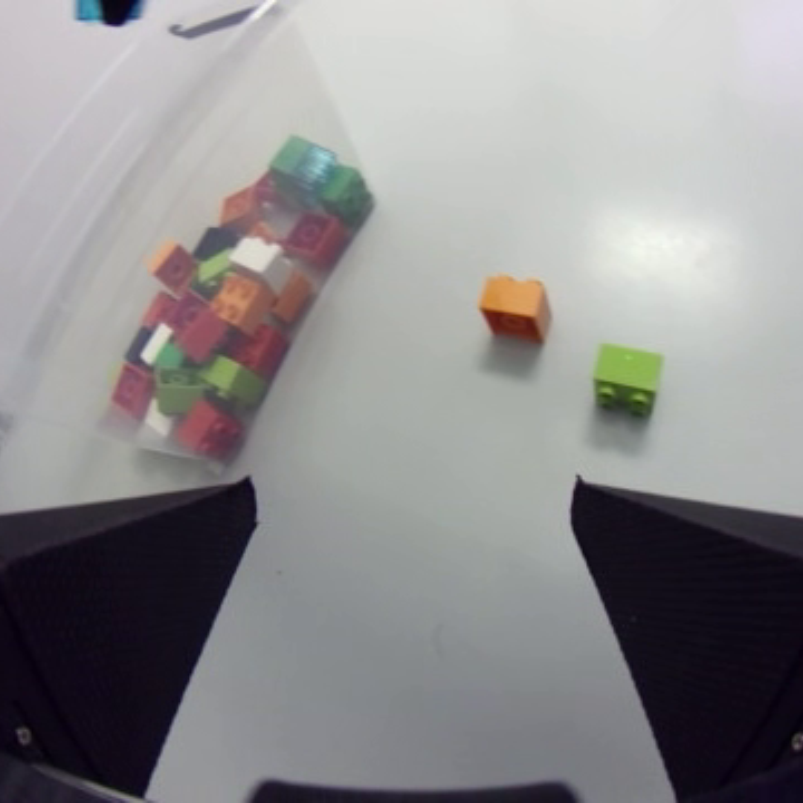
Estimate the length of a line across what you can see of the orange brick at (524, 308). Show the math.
Physical size: about 3.5 cm
Endpoints: (483, 299), (548, 314)
Apparent size = sqrt((548 - 483)^2 + (314 - 299)^2) = 67 px
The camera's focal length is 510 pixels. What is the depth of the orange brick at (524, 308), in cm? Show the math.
Depth = focal length * physical size / apparent size = 510 * 3.5 / 67 = 26.6 cm
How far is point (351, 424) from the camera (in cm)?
29.8
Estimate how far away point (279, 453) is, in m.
0.309
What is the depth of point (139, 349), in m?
0.228
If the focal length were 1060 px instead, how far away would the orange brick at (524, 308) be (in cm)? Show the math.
Depth = focal length * physical size / apparent size = 1060 * 3.5 / 67 = 55.4 cm
